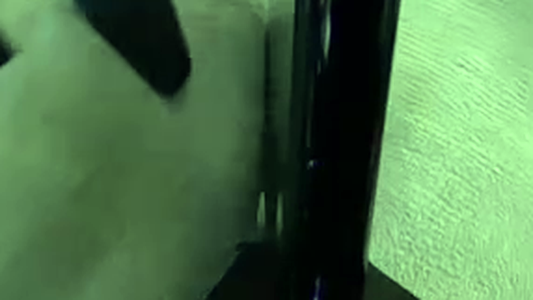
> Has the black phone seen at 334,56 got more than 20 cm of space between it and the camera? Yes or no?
no
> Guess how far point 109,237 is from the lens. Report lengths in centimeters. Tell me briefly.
Maybe 13.5 cm.
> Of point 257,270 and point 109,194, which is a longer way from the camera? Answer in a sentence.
Point 109,194, it's more distant.
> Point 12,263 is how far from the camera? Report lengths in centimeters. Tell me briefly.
Roughly 13.3 cm.
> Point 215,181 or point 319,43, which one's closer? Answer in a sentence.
Point 319,43 is nearer.
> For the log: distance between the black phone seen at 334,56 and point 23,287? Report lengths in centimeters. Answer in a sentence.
I'd say 9.8 cm.
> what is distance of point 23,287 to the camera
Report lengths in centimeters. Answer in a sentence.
The depth is 13.3 cm.
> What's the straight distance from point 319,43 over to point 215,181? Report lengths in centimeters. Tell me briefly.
Roughly 7.0 cm.
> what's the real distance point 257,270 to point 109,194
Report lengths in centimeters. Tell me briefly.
Roughly 6.0 cm in a straight line.
